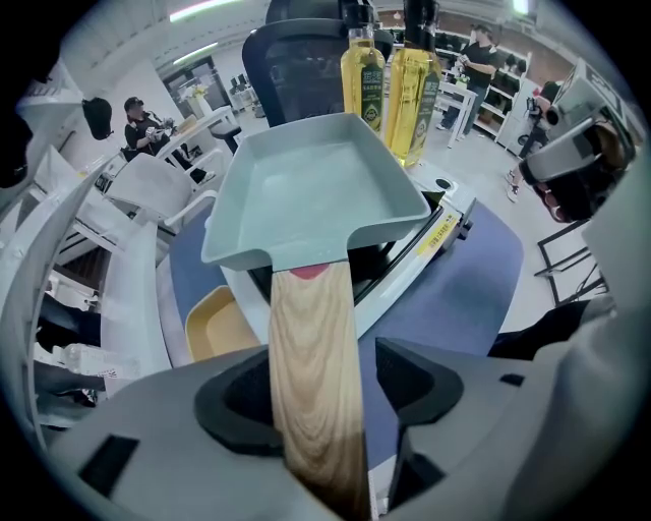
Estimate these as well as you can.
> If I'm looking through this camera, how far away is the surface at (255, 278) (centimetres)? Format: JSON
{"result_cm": 14.6}
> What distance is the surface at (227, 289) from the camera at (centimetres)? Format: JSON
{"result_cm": 19.9}
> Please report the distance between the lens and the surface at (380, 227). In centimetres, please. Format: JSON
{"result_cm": 10.1}
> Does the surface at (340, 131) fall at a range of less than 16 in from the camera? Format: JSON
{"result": true}
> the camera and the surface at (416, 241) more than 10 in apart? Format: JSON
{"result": false}
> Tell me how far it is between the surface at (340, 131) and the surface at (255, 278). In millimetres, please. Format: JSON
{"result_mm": 214}
